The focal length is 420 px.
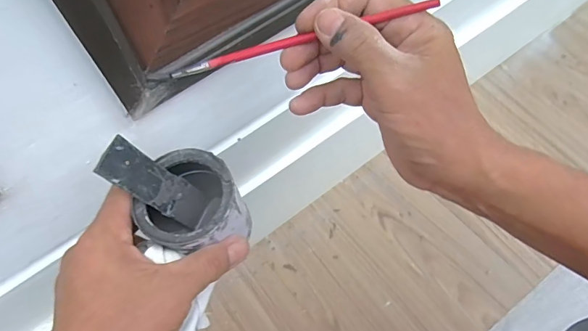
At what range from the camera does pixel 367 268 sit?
646 millimetres

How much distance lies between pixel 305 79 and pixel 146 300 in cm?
16.8

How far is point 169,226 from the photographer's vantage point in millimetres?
283

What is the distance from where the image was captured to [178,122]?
1.163 ft

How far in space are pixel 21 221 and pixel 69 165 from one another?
0.064 metres

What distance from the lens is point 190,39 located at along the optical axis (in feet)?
0.984

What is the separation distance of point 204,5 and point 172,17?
0.024 metres

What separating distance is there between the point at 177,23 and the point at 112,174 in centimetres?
10.9

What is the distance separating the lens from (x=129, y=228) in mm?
261

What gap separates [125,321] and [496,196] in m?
0.217

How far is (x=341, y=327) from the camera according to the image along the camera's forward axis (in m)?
0.610

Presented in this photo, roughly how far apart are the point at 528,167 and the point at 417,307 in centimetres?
43.7

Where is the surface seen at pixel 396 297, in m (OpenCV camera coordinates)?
(0.150, 0.193, 0.627)

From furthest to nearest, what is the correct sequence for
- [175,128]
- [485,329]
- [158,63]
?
[485,329] → [175,128] → [158,63]

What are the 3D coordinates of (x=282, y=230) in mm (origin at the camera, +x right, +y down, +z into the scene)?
(-19, 103, 673)

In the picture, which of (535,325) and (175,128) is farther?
(535,325)

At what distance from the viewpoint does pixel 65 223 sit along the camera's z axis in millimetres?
355

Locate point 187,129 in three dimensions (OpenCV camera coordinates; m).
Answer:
(-0.092, -0.031, 0.363)

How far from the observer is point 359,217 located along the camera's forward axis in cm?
68.3

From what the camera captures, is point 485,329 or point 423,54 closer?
point 423,54

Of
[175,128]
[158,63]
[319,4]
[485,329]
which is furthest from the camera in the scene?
[485,329]

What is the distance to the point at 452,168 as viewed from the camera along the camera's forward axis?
0.779ft
